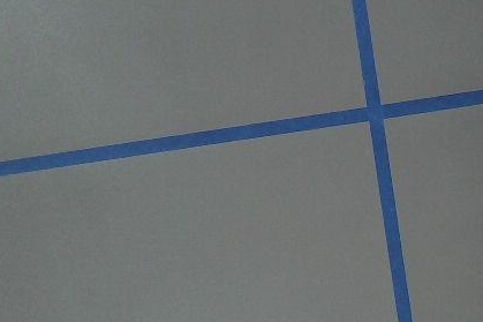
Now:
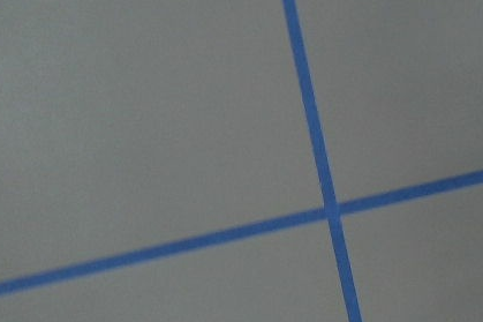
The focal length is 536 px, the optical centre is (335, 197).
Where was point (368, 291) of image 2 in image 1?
[407, 203]
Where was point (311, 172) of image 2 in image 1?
[355, 69]
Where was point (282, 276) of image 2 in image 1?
[316, 180]
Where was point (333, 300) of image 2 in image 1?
[369, 210]
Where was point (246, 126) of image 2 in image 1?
[286, 12]
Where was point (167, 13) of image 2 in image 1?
out of view
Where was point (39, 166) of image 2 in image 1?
[55, 40]
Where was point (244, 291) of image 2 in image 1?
[273, 193]
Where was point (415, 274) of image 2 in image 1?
[460, 188]
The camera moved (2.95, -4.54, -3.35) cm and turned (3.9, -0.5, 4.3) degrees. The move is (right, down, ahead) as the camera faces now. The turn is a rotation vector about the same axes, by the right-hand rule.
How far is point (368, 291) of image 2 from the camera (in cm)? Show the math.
Same point in image 1: (407, 203)
Lens distortion: small
With the camera's turn undone = (407, 203) rotated by (-3.9, 0.5, -4.3) degrees = (414, 234)
Parallax in y = 234 - 291 = -57 px
Pixels from centre = 234 - 197 = 37 px
Depth = (focal length × move down - pixels from centre × move ahead) / parallax = (536 × (-4.54) - 37 × (-3.35)) / (-57) = (-2433.44 - (-123.95)) / (-57) = -2309.49 / (-57) = 40.5 cm
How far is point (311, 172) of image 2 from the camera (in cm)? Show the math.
Same point in image 1: (355, 69)
Lens distortion: small
With the camera's turn undone = (355, 69) rotated by (-3.9, 0.5, -4.3) degrees = (351, 106)
Parallax in y = 106 - 172 = -66 px
Pixels from centre = 106 - 197 = -91 px
Depth = (focal length × move down - pixels from centre × move ahead) / parallax = (536 × (-4.54) - (-91) × (-3.35)) / (-66) = (-2433.44 - 304.85) / (-66) = -2738.29 / (-66) = 41.5 cm
